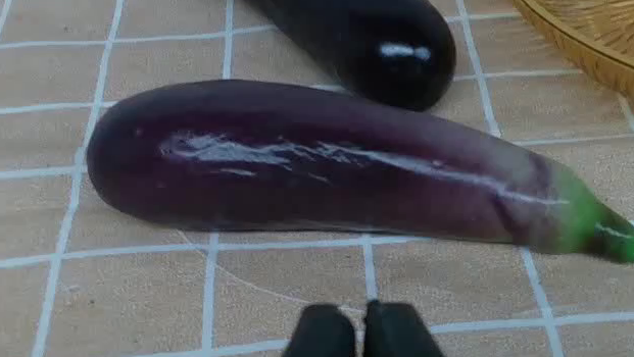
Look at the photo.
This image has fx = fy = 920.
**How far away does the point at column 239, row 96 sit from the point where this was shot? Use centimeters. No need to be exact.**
27cm or so.

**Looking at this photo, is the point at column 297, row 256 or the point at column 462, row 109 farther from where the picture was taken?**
The point at column 462, row 109 sits farther back.

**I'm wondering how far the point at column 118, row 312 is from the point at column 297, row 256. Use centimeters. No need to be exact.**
Estimated: 6cm.

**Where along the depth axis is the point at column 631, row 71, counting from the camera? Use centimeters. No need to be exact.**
Depth: 29cm.

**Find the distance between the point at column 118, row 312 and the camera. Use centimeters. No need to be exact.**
It's about 28cm away.

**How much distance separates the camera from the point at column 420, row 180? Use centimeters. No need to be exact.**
Close to 26cm.

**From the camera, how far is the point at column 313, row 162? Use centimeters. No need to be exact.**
26cm, roughly.

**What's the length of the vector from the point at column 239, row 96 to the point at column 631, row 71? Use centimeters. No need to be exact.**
About 13cm.

